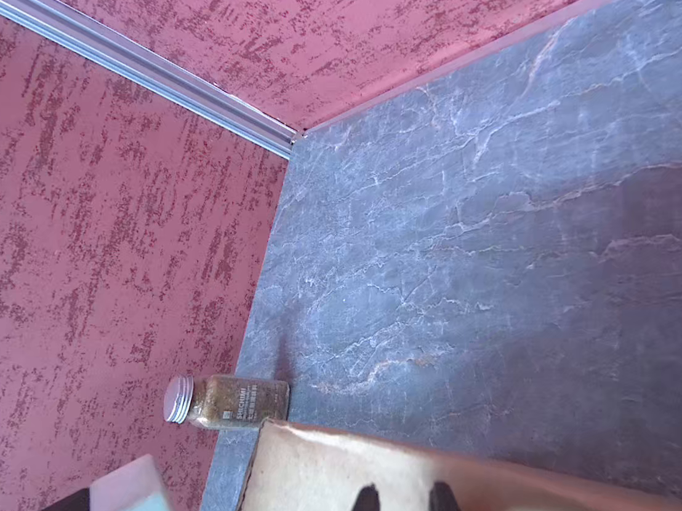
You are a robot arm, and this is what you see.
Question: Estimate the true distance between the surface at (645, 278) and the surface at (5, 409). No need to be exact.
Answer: 66 centimetres.

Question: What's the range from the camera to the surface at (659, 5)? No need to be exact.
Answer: 24 centimetres.

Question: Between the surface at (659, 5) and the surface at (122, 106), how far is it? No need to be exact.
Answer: 61 centimetres.

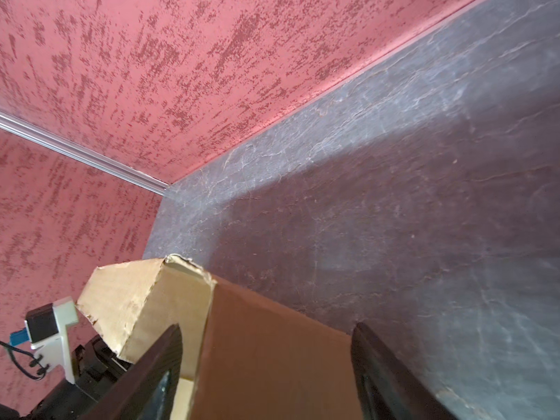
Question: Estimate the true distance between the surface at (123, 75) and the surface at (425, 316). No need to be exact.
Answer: 52 centimetres.

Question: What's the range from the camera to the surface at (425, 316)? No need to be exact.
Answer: 17 centimetres.

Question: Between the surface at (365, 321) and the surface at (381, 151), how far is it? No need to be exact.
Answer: 15 centimetres.

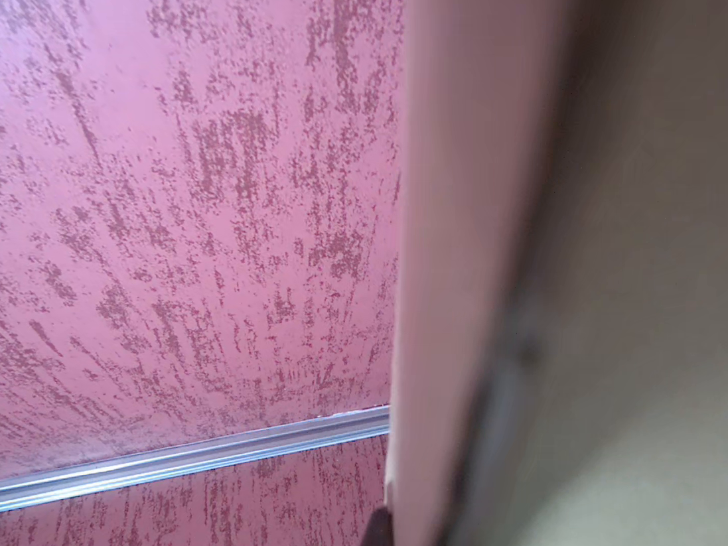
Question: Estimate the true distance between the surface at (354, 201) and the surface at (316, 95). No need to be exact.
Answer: 10 centimetres.

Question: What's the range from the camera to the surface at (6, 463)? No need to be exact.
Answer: 64 centimetres.

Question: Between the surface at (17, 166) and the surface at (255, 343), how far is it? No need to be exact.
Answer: 28 centimetres.

